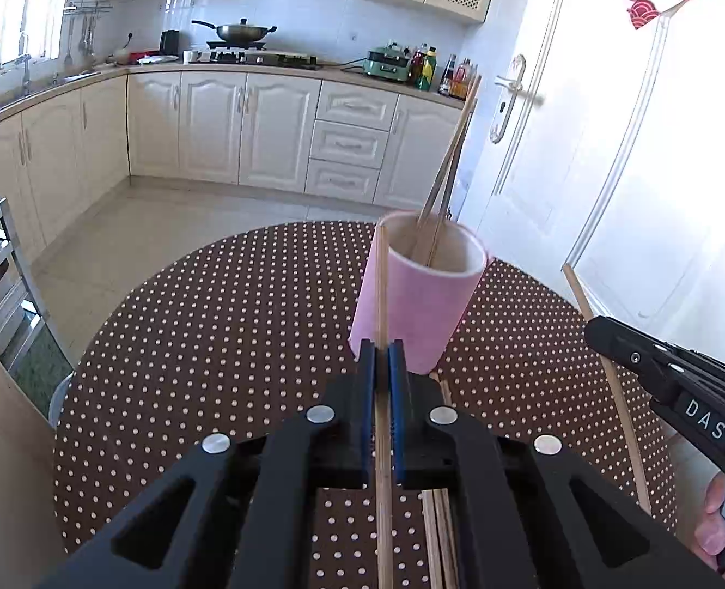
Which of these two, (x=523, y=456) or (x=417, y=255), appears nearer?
(x=523, y=456)

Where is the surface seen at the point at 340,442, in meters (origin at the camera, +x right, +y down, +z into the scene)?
(-0.005, 0.035, 0.074)

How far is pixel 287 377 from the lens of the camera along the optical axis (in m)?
0.242

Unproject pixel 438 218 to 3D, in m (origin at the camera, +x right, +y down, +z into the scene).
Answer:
(0.057, -0.057, 0.244)

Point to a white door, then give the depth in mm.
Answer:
(651, 147), 329 mm

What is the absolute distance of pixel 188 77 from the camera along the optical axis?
1.314 meters

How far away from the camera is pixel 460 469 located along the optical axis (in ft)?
0.203

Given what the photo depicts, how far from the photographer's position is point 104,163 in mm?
1343

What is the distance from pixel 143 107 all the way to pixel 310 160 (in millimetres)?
1070

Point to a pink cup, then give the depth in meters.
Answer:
(416, 305), 0.210 meters

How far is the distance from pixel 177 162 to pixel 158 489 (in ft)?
6.733

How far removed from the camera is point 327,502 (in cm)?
17.7

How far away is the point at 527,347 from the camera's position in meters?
0.311

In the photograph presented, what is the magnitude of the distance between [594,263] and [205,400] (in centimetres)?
58.7

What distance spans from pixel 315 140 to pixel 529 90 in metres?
1.249

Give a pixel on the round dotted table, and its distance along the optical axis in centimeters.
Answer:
(217, 338), 25.3 centimeters

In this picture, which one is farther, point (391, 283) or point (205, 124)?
point (205, 124)

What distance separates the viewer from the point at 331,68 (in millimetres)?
1625

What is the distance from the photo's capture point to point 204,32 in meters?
1.496
